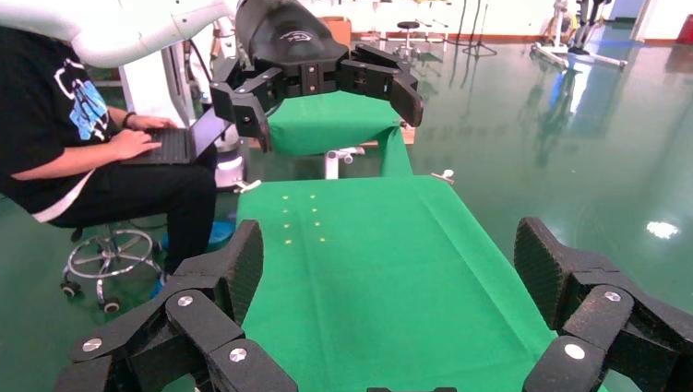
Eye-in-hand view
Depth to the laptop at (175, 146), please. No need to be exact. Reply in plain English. The depth at the laptop at (175, 146) is 1293 millimeters.
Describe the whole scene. A green cloth covers a table in the middle of a room with a shiny green floor, with black gripper fingers at the lower left and right. Another robot arm with a black gripper reaches in from the top. A person in dark clothes sits on the left, and various equipment stands in the background.
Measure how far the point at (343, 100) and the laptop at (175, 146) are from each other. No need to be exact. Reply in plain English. The direct distance between the point at (343, 100) and the laptop at (175, 146) works out to 628 millimeters.
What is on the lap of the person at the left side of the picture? A laptop.
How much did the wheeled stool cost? Can't tell from the photo.
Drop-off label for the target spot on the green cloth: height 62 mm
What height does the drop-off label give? 62 mm
